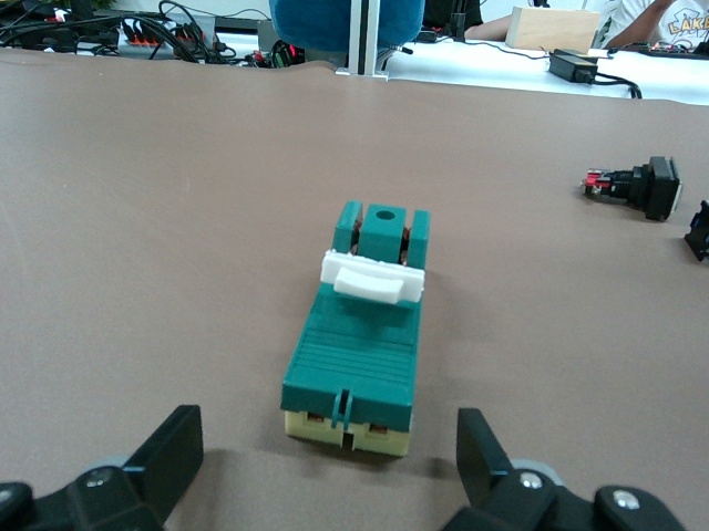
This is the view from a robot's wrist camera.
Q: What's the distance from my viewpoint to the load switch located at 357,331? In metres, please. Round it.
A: 0.16 metres
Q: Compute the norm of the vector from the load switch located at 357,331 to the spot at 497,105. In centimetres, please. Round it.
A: 51 centimetres
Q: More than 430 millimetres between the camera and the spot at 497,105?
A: yes
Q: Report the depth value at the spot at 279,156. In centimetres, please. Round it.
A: 38 centimetres
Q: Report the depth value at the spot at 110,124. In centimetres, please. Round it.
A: 42 centimetres
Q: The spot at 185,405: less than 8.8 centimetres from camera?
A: no
